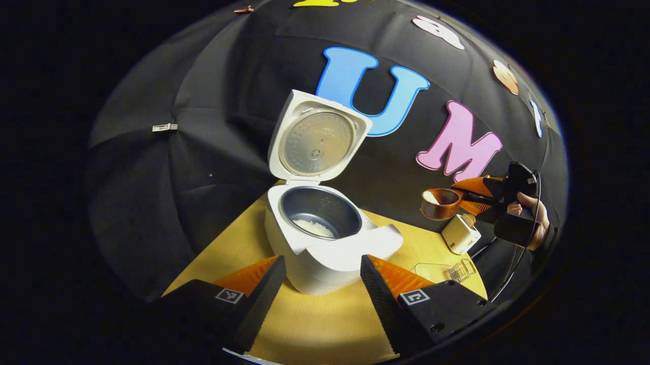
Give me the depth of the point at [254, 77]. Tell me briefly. Depth: 39.7 centimeters.
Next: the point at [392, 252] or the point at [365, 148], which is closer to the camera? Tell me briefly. Going with the point at [392, 252].
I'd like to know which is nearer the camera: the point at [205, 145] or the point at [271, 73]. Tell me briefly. The point at [271, 73] is the nearer one.
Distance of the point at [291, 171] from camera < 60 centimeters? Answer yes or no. Yes
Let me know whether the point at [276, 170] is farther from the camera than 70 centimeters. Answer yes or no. No
